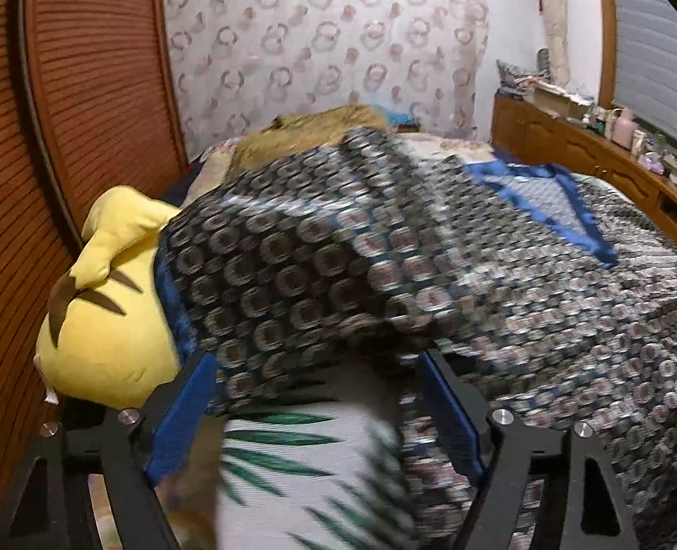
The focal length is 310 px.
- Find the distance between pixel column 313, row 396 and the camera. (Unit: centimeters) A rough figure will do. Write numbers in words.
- sixteen centimetres
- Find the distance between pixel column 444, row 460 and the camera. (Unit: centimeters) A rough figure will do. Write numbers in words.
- twelve centimetres
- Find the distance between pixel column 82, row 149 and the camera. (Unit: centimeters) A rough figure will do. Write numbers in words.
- forty-eight centimetres
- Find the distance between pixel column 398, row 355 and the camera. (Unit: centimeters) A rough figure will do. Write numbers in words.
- fifteen centimetres
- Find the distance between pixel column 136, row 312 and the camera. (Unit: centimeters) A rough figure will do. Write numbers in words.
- thirty-five centimetres
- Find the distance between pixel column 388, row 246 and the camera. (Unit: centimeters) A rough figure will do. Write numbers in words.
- seventeen centimetres
